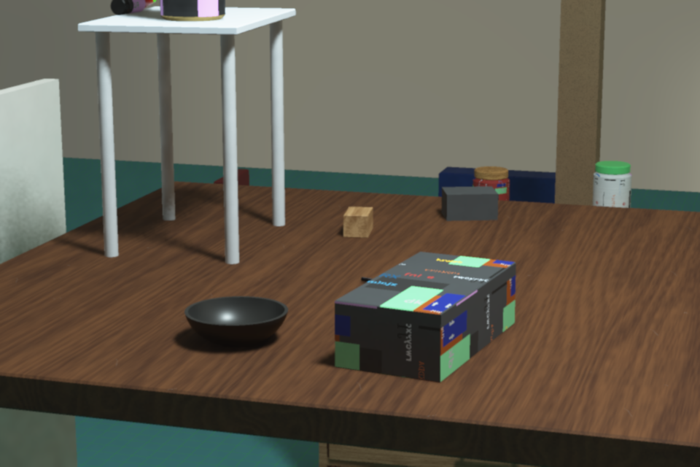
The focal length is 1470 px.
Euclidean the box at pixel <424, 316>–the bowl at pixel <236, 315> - 21 centimetres
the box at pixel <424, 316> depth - 113 centimetres
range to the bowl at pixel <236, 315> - 127 centimetres
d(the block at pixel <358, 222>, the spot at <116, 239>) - 26 centimetres
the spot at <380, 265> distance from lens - 148 centimetres
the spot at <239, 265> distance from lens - 148 centimetres
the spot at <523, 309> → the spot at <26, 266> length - 51 centimetres
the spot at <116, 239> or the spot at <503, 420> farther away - the spot at <116, 239>
